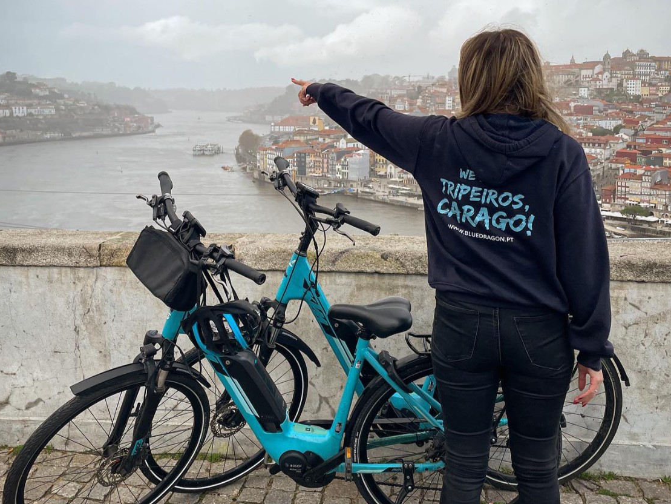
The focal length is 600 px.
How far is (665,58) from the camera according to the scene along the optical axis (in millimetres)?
6315

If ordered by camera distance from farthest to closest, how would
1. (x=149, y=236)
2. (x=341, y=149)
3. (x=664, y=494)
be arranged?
1. (x=341, y=149)
2. (x=664, y=494)
3. (x=149, y=236)

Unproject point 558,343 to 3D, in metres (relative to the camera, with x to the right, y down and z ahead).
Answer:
(0.62, 0.25, 1.67)

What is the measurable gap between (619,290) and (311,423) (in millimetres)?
1503

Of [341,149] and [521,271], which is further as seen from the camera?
[341,149]

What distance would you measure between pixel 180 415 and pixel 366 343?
1.13 m

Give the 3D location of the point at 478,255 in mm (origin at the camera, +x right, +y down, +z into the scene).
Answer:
(390, 11, 1646)

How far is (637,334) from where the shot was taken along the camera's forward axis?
106 inches

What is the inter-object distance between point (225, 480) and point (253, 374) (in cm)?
78

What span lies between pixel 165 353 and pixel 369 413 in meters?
0.82

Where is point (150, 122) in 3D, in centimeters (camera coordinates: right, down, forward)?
(-267, -187, 871)

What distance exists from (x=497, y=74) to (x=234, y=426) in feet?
6.33

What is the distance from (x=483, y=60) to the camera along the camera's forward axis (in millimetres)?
1597

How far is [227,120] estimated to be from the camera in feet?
28.3

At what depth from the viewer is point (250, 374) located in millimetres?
2338

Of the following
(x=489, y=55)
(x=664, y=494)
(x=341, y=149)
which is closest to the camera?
(x=489, y=55)

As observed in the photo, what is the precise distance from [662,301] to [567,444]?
79cm

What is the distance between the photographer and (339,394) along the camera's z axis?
300 centimetres

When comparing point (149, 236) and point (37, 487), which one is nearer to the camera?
point (149, 236)

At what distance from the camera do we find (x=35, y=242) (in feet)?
9.79

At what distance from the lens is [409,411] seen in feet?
8.04

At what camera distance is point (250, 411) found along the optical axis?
2444mm
